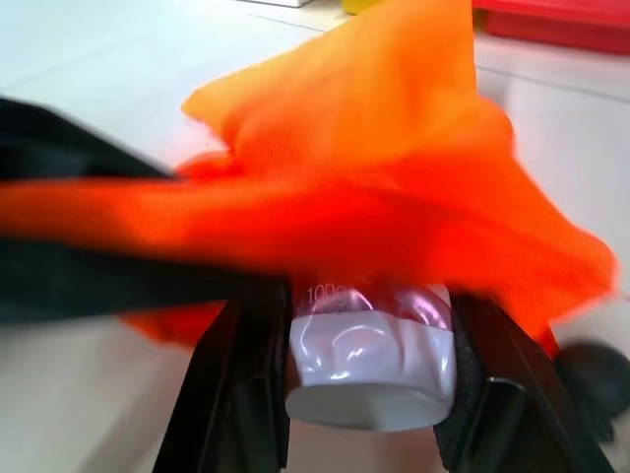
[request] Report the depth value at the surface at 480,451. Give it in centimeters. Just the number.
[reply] 6.3
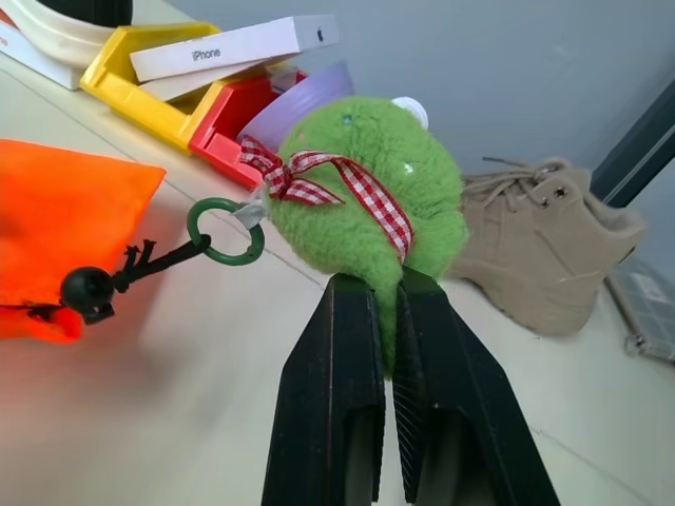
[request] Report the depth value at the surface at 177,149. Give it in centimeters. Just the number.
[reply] 40.0
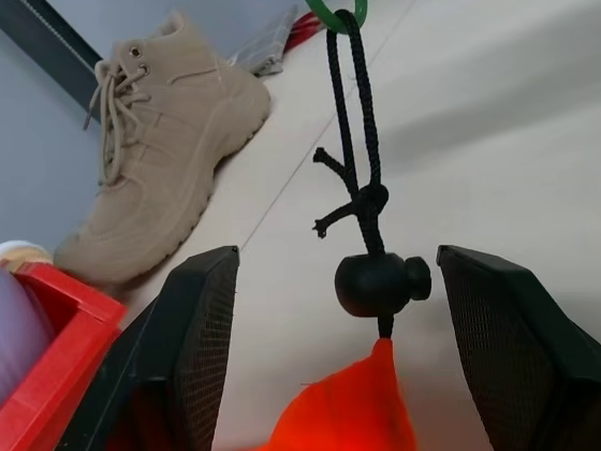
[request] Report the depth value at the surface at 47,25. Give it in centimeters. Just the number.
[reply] 79.8
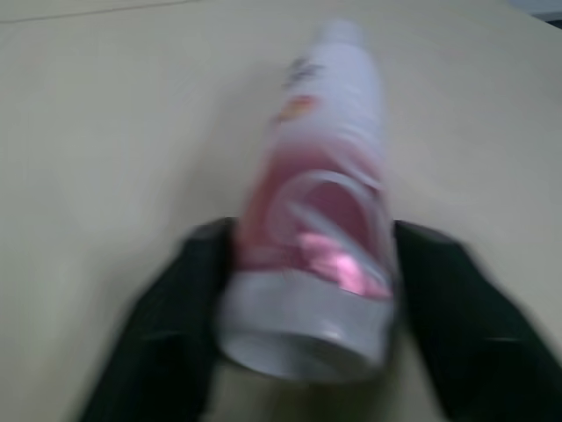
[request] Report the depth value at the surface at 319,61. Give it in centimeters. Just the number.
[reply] 13.3
